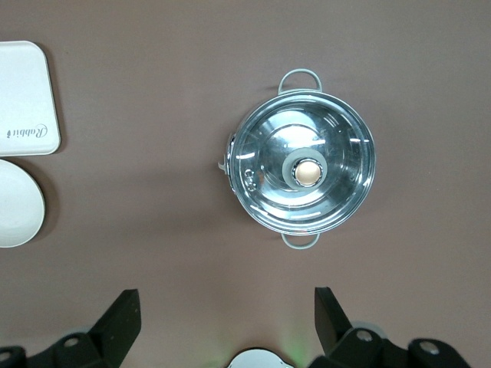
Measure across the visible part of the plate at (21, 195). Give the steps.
Actual size ≈ 16.6 cm
Edges: (22, 169), (22, 243)
Size in the image = 243 - 169 = 74 px
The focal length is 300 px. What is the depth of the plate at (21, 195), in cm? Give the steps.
Depth = focal length · actual size / size in the image = 300 · 16.6 / 74 = 67.3 cm
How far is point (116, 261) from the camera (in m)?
0.680
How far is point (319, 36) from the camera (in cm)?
56.0
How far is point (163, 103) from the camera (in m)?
0.596
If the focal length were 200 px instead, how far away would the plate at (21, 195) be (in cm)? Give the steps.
Depth = focal length · actual size / size in the image = 200 · 16.6 / 74 = 44.9 cm
